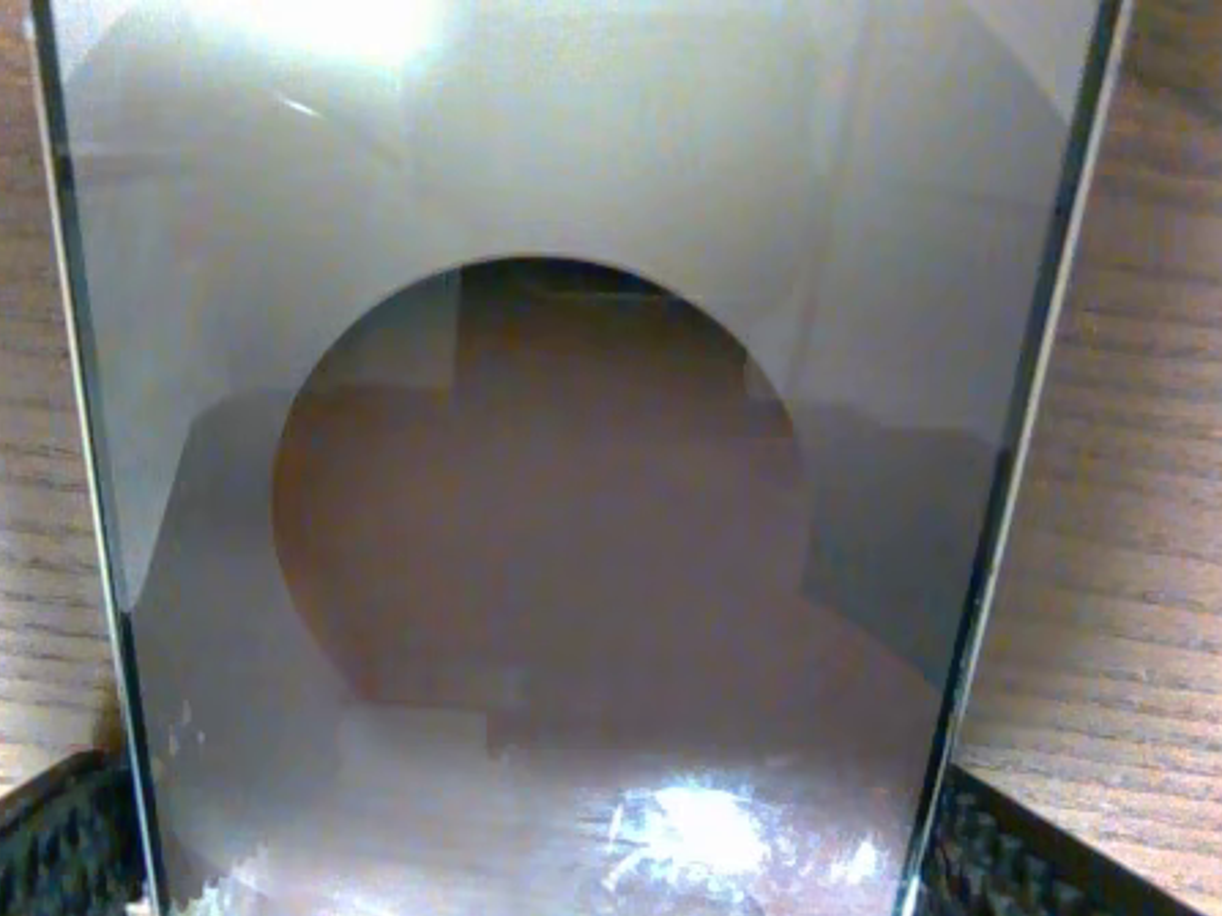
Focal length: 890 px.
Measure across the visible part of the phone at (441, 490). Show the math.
True size ≈ 7.9 cm
Edge pixels: (94, 490), (1012, 490)
Size in pixels = 1012 - 94 = 918 px
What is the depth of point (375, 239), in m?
0.069
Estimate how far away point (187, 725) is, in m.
0.086
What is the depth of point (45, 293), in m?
0.079
